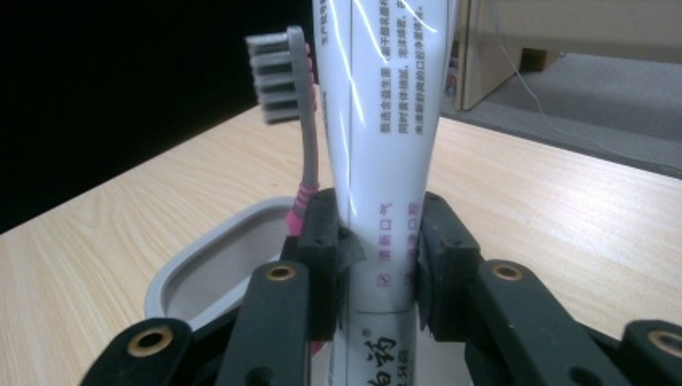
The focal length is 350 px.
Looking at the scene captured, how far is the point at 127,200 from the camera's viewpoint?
1.245 feet

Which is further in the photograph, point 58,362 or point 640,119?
point 640,119

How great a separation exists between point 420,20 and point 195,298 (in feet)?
0.426

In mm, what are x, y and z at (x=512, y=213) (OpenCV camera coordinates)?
(142, 17, 287)

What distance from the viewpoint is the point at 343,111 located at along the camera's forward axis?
3.02 inches

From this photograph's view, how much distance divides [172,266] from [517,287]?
0.125 meters

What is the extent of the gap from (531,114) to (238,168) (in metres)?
1.530

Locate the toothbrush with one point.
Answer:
(304, 118)

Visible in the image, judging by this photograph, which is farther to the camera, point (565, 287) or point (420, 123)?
point (565, 287)

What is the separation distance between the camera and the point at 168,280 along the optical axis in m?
0.134

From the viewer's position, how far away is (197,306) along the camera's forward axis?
0.141 m

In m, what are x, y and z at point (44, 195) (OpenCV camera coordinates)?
(-0.374, 0.003, 0.438)

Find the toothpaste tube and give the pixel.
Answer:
[378,121]

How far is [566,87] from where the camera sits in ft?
5.529

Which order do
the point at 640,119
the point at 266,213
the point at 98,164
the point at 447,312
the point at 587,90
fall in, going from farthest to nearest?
the point at 587,90
the point at 640,119
the point at 98,164
the point at 266,213
the point at 447,312

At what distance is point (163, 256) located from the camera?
1.000 feet

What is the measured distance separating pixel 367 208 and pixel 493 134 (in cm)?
34.5

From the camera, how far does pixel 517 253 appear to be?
25.6cm

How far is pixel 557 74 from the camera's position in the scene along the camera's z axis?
1.804m
